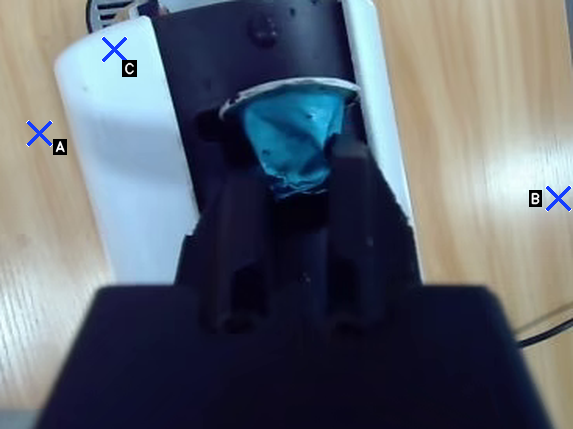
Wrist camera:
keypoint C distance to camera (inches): 4
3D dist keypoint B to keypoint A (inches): 17
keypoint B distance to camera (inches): 17
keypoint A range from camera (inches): 11
